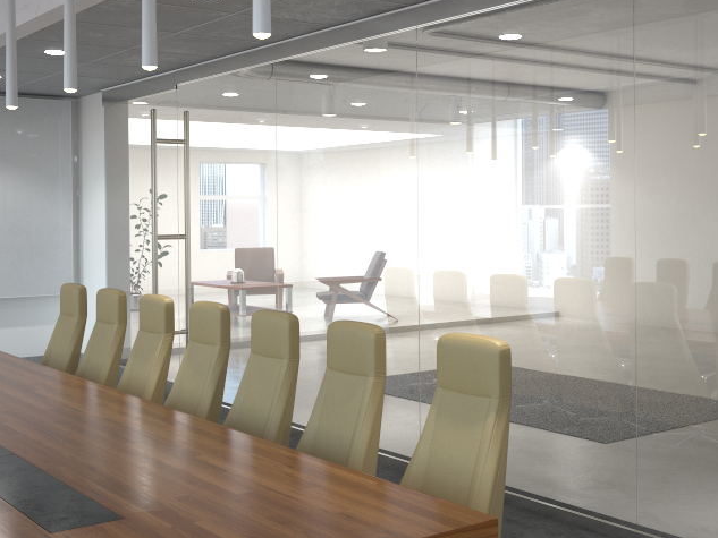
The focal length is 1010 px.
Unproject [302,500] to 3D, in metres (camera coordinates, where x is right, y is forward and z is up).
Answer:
(-0.21, 3.78, -0.86)

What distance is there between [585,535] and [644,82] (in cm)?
274

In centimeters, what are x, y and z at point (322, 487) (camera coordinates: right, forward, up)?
(-14, 395, -85)

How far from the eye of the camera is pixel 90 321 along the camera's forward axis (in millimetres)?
12877

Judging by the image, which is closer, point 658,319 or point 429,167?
point 658,319

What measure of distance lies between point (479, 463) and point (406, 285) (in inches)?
131

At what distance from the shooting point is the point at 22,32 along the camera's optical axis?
8.30 m

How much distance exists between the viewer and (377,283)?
25.9 feet

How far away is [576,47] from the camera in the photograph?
20.1ft

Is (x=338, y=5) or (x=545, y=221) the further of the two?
(x=338, y=5)

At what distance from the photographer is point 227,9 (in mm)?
7473

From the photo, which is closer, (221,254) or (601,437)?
(601,437)

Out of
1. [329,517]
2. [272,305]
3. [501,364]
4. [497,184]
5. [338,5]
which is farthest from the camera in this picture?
[272,305]

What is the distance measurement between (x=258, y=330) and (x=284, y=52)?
146 inches

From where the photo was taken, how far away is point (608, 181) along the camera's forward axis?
599 cm

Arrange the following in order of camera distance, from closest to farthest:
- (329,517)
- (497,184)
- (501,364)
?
(329,517)
(501,364)
(497,184)

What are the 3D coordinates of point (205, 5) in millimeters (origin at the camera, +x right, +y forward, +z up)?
(-1121, 7310, 1936)

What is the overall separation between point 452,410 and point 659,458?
1.82m

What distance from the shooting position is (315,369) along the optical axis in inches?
340

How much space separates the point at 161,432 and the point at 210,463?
28.7 inches

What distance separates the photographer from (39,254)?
12.6 meters

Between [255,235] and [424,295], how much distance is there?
2.49 metres

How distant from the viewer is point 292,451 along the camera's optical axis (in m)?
4.55
